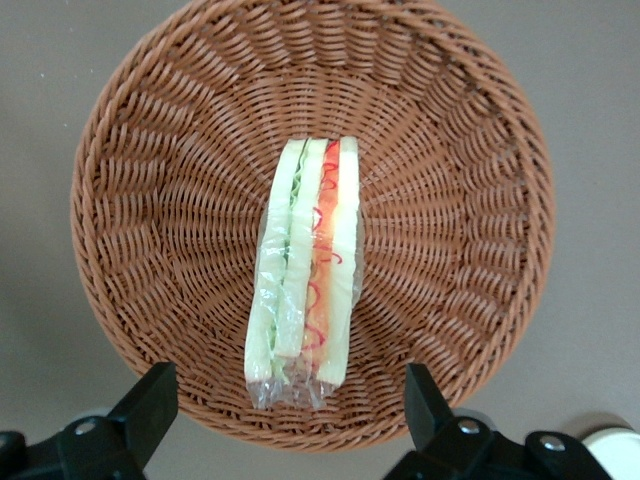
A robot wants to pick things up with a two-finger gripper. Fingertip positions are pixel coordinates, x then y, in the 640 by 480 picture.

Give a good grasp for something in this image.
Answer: [[240, 307], [366, 321]]

